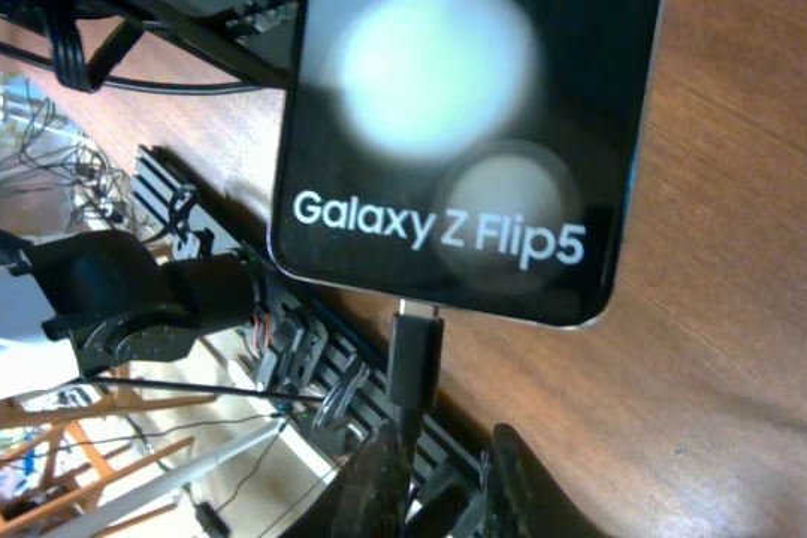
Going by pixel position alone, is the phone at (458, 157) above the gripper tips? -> yes
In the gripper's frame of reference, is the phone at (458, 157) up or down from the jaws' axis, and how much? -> up: 0.052 meters
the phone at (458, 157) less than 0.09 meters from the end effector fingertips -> yes
